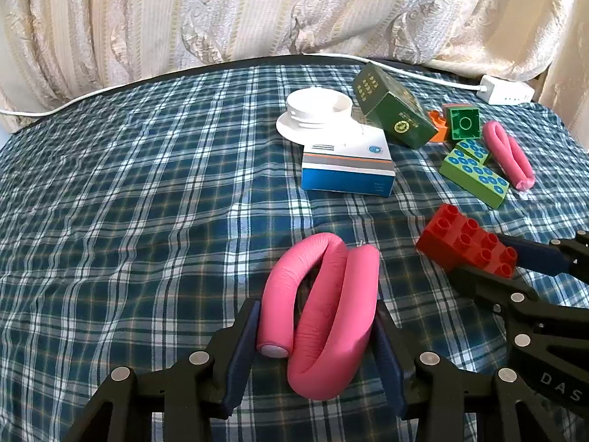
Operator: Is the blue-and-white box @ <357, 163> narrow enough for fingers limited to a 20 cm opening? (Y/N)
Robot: Y
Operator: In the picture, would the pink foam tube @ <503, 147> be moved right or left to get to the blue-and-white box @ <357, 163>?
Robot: left
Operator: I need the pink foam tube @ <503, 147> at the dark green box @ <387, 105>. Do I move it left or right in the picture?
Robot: left
